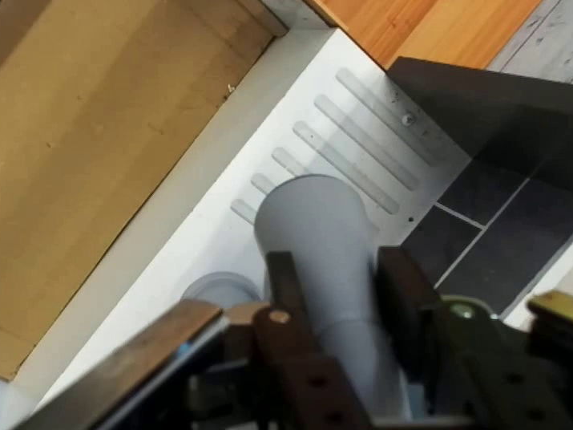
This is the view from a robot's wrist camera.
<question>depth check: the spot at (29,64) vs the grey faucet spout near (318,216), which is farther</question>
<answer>The spot at (29,64)</answer>
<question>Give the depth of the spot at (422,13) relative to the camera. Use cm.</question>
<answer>About 32.1 cm</answer>
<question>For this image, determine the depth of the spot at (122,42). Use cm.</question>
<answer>About 36.5 cm</answer>
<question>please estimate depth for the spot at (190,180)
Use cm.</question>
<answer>About 35.6 cm</answer>
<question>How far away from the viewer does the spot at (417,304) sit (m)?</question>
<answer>About 0.143 m</answer>
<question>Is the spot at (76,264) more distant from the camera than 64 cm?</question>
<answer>No</answer>
